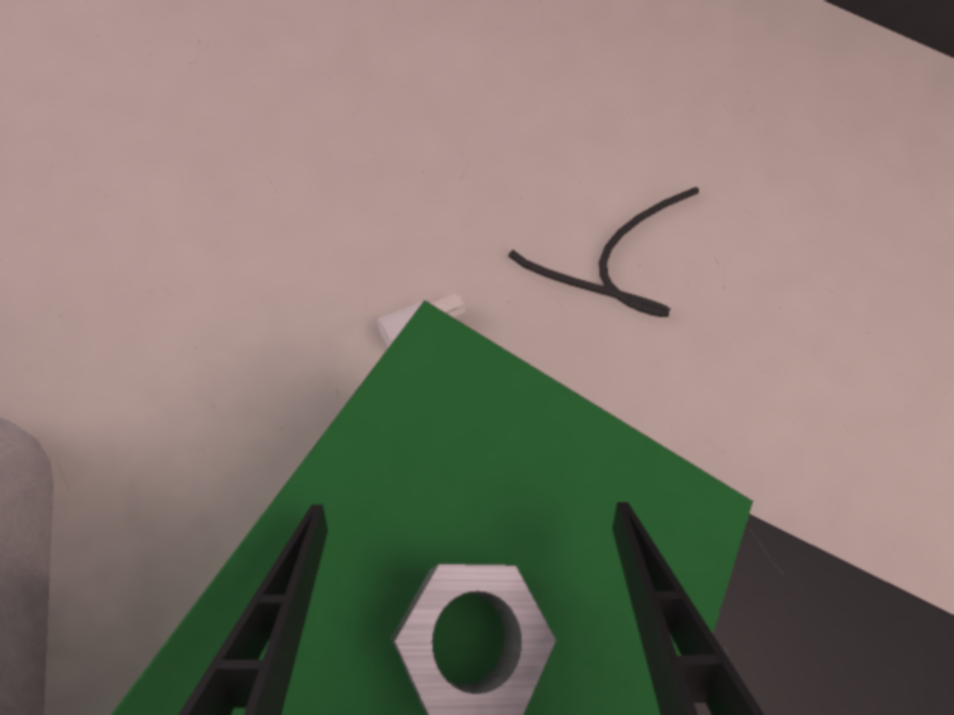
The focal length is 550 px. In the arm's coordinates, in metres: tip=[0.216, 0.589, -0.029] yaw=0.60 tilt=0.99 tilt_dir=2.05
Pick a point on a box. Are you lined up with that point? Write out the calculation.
Box: at (465, 493)
Spot straight below the gripper: (458, 526)
Offset right in the picture ≈ 0.003 m
Offset up in the picture ≈ 0.009 m
Picture right, in the arm's axes = (cos(yaw), sin(yaw)) = (cos(0.60), sin(0.60)) = (0.825, 0.565)
Picture up, in the arm's axes = (-sin(yaw), cos(yaw)) = (-0.565, 0.825)
Move = offset right · picture right + offset up · picture up = 0.003 · (0.825, 0.565) + 0.009 · (-0.565, 0.825) = (-0.003, 0.009) m
Goal = tip + move = (0.216, 0.589) + (-0.003, 0.009) = (0.213, 0.598) m
Distance to move = √((-0.003)² + 0.009²) = 0.009 m
Lined up (within 0.02 m)? 0.009 < 0.02, so yes
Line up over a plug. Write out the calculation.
Plug: at (398, 319)
Spot straight below the gripper: (458, 526)
Offset right in the picture ≈ -0.016 m
Offset up in the picture ≈ 0.108 m
Picture right, in the arm's axes = (cos(yaw), sin(yaw)) = (cos(0.60), sin(0.60)) = (0.825, 0.565)
Picture up, in the arm's axes = (-sin(yaw), cos(yaw)) = (-0.565, 0.825)
Move = offset right · picture right + offset up · picture up = -0.016 · (0.825, 0.565) + 0.108 · (-0.565, 0.825) = (-0.074, 0.080) m
Goal = tip + move = (0.216, 0.589) + (-0.074, 0.080) = (0.142, 0.669) m
Distance to move = √((-0.074)² + 0.080²) = 0.109 m
Lined up already (within 0.02 m)? 0.109 ≥ 0.02, so no
